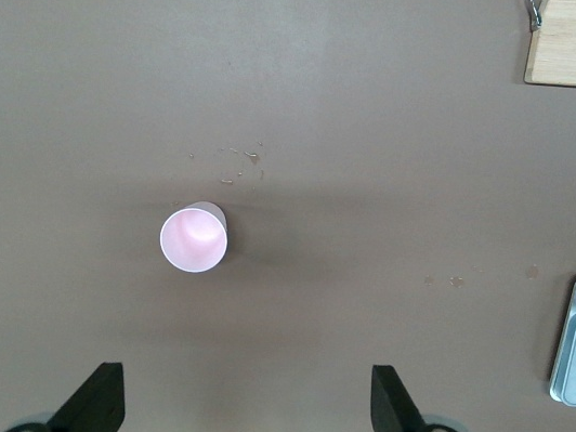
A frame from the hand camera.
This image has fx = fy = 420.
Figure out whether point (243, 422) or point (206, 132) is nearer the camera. Point (206, 132).
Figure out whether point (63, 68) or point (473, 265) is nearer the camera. Point (63, 68).
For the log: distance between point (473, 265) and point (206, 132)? Approx. 408 mm.
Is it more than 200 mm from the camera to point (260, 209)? Yes.
